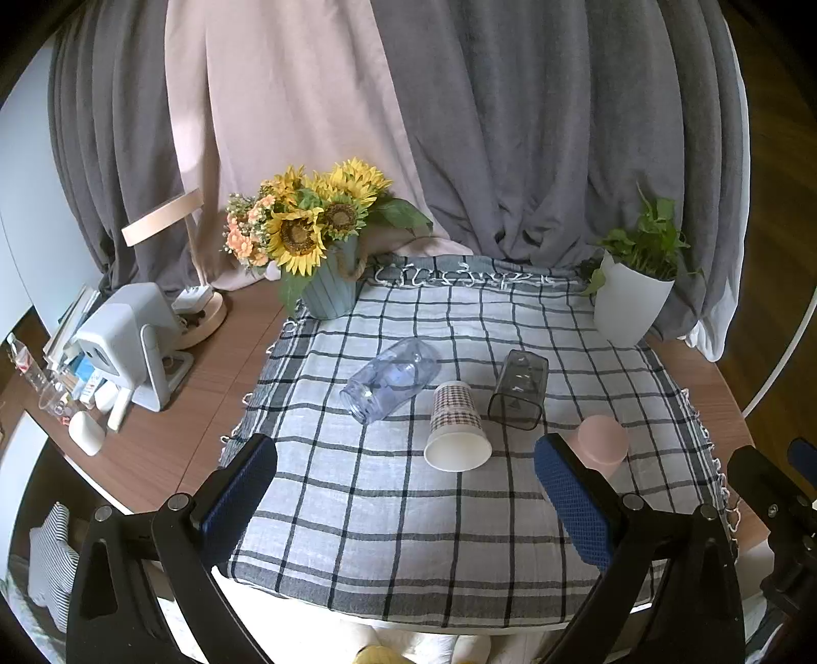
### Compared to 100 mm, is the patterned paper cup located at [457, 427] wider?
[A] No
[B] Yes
A

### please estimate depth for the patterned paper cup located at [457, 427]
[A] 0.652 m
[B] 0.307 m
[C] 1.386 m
B

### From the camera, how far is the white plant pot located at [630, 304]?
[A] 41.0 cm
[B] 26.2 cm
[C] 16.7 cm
A

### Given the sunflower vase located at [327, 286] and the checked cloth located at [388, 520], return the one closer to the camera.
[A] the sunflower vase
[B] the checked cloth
B

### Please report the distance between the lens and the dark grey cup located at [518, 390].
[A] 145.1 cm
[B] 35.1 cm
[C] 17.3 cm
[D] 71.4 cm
B

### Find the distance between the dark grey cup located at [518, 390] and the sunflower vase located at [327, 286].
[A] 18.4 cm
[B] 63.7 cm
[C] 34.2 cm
C

